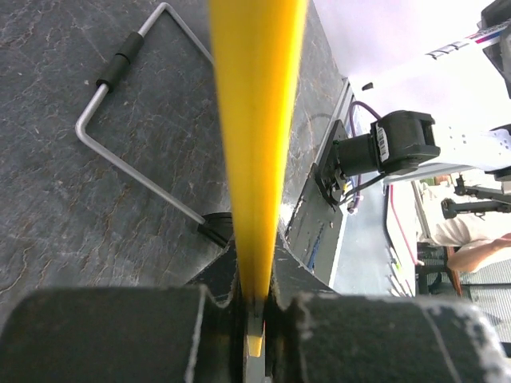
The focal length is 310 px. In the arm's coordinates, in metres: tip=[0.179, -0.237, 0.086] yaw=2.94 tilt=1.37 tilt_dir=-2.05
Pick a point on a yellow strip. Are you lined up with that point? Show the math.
Yellow strip: at (256, 33)
Going straight down, the gripper lands at: (145, 253)
Error right in the picture ≈ -0.096 m, after correcting for the viewing angle (in raw pixels, the point is right of the landing spot)
Error up in the picture ≈ -0.006 m, after correcting for the viewing angle (in raw pixels, the point is above the landing spot)
Picture right, in the arm's axes = (cos(yaw), sin(yaw)) = (cos(2.94), sin(2.94)) = (-0.980, 0.200)
Picture up, in the arm's axes = (-sin(yaw), cos(yaw)) = (-0.200, -0.980)
Move = error right × picture right + error up × picture up = -0.096 × (-0.980, 0.200) + (-0.006) × (-0.200, -0.980) = (0.095, -0.013) m
New position = tip + move = (0.179, -0.237) + (0.095, -0.013) = (0.274, -0.250) m
Distance to move = √(0.095² + (-0.013)²) = 0.096 m
Lined up (within 0.02 m)? 0.096 ≥ 0.02, so no
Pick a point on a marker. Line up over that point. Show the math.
Marker: at (489, 36)
Going straight down, the gripper lands at: (145, 253)
Error right in the picture ≈ 0.076 m
Error up in the picture ≈ 0.117 m
Picture right, in the arm's axes = (cos(yaw), sin(yaw)) = (cos(2.94), sin(2.94)) = (-0.980, 0.200)
Picture up, in the arm's axes = (-sin(yaw), cos(yaw)) = (-0.200, -0.980)
Move = error right × picture right + error up × picture up = 0.076 × (-0.980, 0.200) + 0.117 × (-0.200, -0.980) = (-0.098, -0.099) m
New position = tip + move = (0.179, -0.237) + (-0.098, -0.099) = (0.081, -0.336) m
Distance to move = √((-0.098)² + (-0.099)²) = 0.139 m
Lined up already (within 0.02 m)? 0.139 ≥ 0.02, so no
